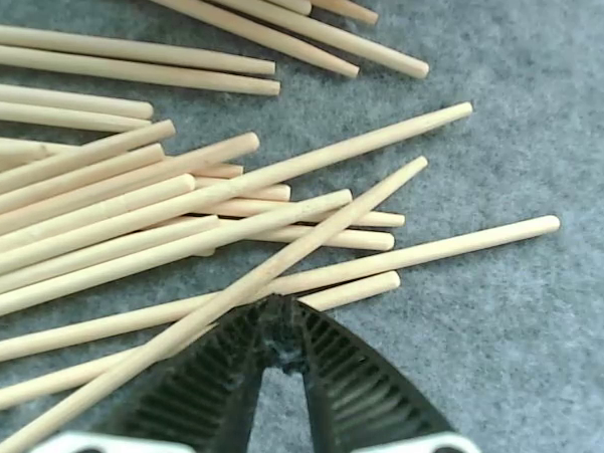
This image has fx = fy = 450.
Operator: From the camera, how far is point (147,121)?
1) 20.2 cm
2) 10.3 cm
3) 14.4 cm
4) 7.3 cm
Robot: 3)
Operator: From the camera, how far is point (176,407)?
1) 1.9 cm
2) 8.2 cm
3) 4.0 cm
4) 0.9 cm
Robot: 2)
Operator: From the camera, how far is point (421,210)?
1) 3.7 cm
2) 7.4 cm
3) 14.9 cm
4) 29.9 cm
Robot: 3)
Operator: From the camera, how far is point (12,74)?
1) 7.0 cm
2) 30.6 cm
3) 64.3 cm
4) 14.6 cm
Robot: 4)
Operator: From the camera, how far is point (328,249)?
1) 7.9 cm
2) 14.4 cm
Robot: 2)
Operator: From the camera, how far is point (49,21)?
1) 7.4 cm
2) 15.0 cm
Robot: 2)
